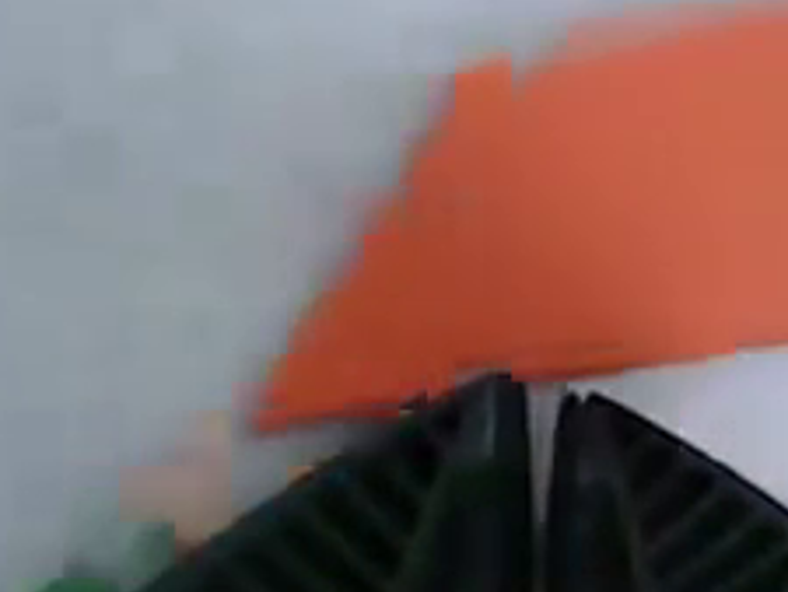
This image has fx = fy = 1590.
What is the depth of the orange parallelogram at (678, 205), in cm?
12.9
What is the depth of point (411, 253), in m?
0.131
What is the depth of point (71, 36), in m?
0.129
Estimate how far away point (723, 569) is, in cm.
10.3
